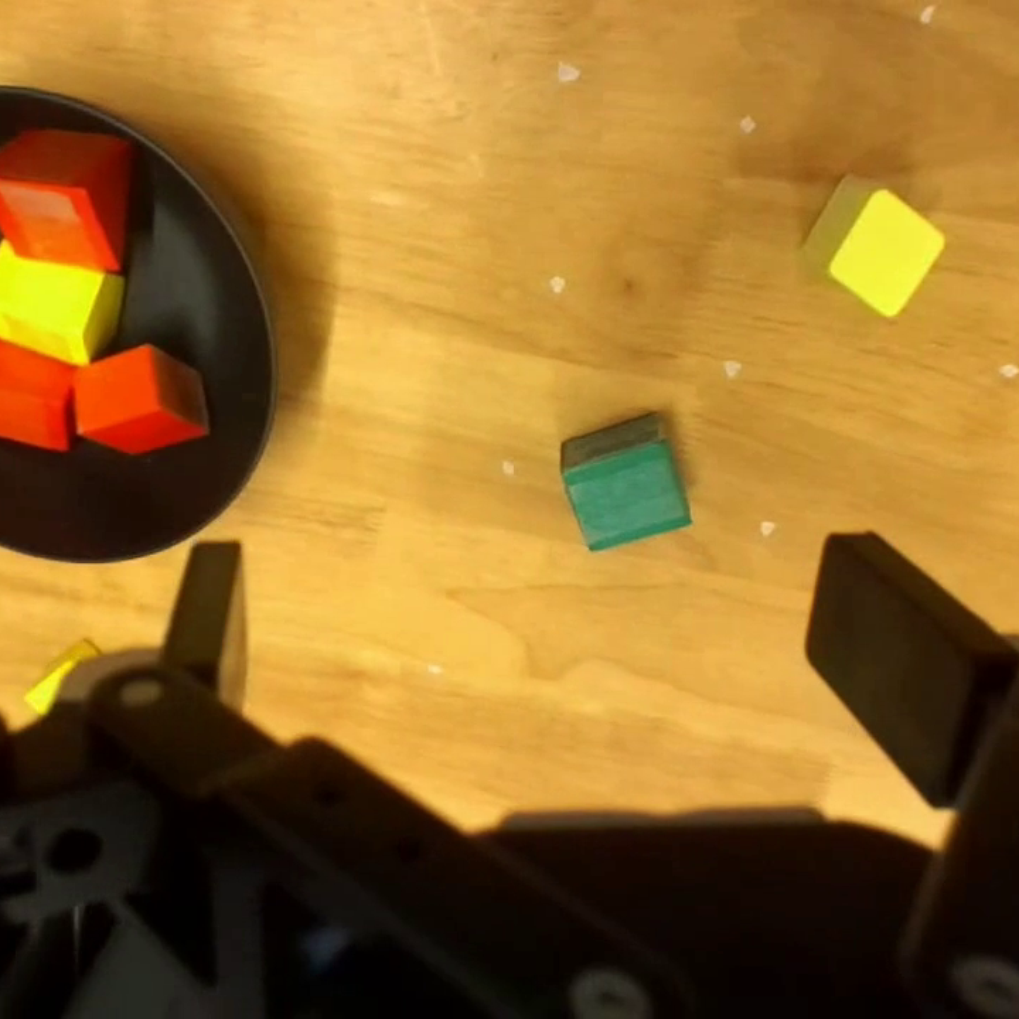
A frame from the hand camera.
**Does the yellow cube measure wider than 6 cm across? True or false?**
false

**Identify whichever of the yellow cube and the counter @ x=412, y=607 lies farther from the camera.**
the counter

